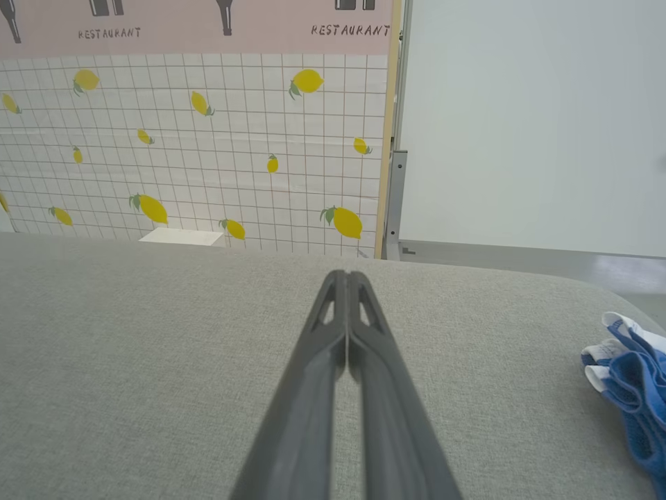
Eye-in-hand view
What's the camera depth reading for the lemon-print wall panel at (202, 152)? Measure in centimetres. Digits only. -> 94.3
Taking the spot at (37, 355) as the closer one, how much farther is the spot at (663, 57)? Measure in centimetres. Digits only. -> 54.2
is the pink strip at (168, 28) closer than 40 cm to the camera
Return a boolean. -> False
